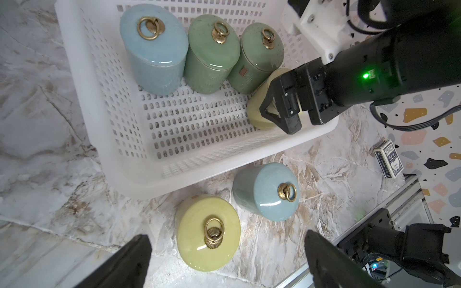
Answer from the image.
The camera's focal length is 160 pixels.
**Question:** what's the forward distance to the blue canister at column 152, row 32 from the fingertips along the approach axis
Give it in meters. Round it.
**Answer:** 0.17 m

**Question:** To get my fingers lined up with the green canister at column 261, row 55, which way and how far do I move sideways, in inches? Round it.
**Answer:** right 2 in

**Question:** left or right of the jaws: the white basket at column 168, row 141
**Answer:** left

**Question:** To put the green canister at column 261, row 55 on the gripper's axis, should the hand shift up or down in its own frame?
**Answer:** up

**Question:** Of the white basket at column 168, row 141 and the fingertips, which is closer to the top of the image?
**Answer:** the white basket at column 168, row 141

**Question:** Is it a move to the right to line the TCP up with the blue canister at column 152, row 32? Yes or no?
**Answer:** no

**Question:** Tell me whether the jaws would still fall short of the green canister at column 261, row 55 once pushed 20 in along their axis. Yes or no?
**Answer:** no

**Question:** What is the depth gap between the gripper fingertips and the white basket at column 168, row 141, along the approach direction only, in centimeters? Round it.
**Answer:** 18 cm

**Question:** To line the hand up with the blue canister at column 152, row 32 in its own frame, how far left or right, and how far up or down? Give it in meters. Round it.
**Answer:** left 0.09 m, up 0.12 m

